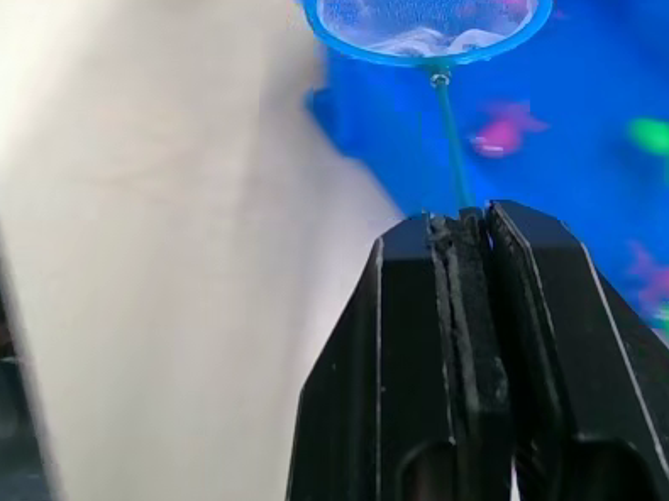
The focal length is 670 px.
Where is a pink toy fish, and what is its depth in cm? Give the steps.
Pixel: (498, 141)
Edges: (488, 107), (519, 148)
Span in pixels = sqrt((519 - 488)^2 + (148 - 107)^2) = 51 px
Physical span ≈ 2.6 cm
Distance from the camera = focal length * physical span / span in pixels = 670 * 2.6 / 51 = 34.2 cm
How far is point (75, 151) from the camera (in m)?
0.312
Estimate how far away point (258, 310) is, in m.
0.276
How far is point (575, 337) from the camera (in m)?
0.063
